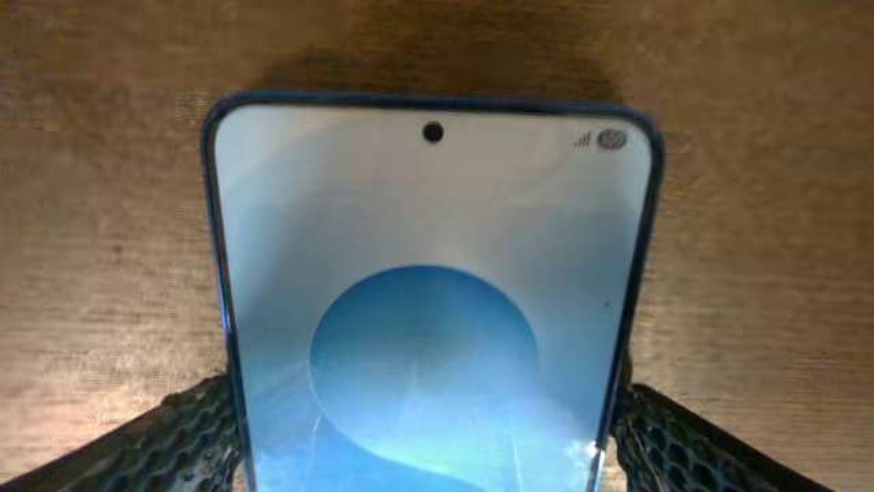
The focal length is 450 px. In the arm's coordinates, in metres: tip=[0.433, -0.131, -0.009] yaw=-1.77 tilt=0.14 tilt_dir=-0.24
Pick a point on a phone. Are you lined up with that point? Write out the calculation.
Phone: at (432, 223)
Spot straight below the gripper: (433, 403)
Error right in the image ≈ 0.000 m
Error up in the image ≈ 0.042 m
Image right, in the arm's axes = (cos(yaw), sin(yaw)) = (cos(-1.77), sin(-1.77)) = (-0.198, -0.980)
Image up, in the arm's axes = (-sin(yaw), cos(yaw)) = (0.980, -0.198)
Move = error right * image right + error up * image up = 0.000 * (-0.198, -0.980) + 0.042 * (0.980, -0.198) = (0.041, -0.008) m
Target = tip + move = (0.433, -0.131) + (0.041, -0.008) = (0.474, -0.139) m
Distance to move = sqrt(0.041^2 + (-0.008)^2) = 0.042 m
Lined up (within 0.02 m)? 0.042 >= 0.02, so no
